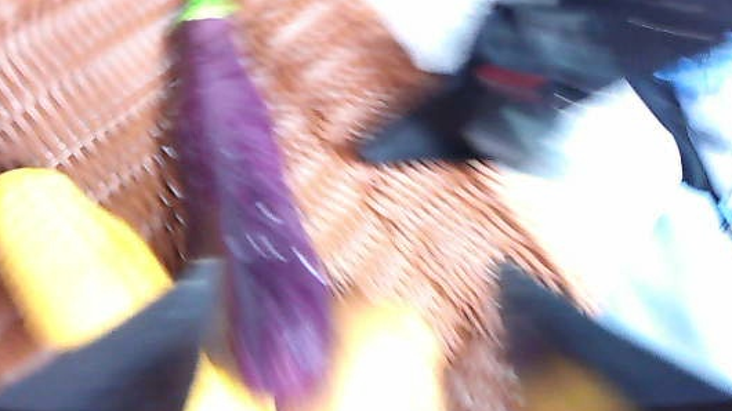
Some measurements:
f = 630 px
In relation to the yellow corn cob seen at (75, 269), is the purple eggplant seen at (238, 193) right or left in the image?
Right.
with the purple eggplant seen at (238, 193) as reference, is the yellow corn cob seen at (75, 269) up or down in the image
Down.
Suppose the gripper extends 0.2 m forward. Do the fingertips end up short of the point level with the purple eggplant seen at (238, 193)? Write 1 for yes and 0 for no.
0
